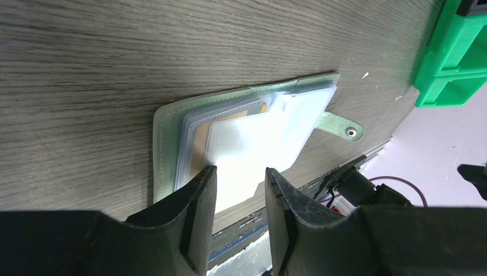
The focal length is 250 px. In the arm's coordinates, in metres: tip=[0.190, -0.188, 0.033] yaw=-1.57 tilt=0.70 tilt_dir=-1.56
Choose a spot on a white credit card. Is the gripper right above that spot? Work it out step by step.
White credit card: pixel (247, 149)
Where the gripper would land: (225, 155)
Error right in the image: about 0.019 m
Error up in the image: about -0.009 m (measured in the arm's xy plane; from this camera angle, the point appears above the landing spot)
Image right, in the arm's axes = (cos(yaw), sin(yaw)) = (cos(-1.57), sin(-1.57)) = (0.001, -1.000)
Image up, in the arm's axes = (-sin(yaw), cos(yaw)) = (1.000, 0.001)
Move = error right * image right + error up * image up = 0.019 * (0.001, -1.000) + (-0.009) * (1.000, 0.001) = (-0.009, -0.019) m
New position = tip + move = (0.190, -0.188) + (-0.009, -0.019) = (0.181, -0.207) m
Length of the move = sqrt((-0.009)^2 + (-0.019)^2) = 0.021 m
Lined up (within 0.02 m)? 0.021 >= 0.02, so no
